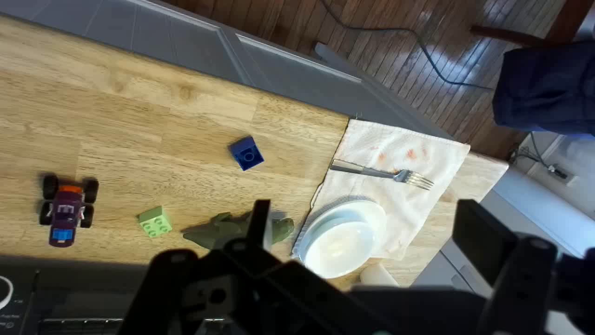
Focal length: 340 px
Question: Tell me how wide the blue block is. Report lengths in centimetres. Answer in a sentence.
Answer: I'd say 3.4 cm.

Question: I'd like the distance from the camera to the blue block. Report lengths in centimetres. Tell me briefly.
Answer: Roughly 44.6 cm from the viewpoint.

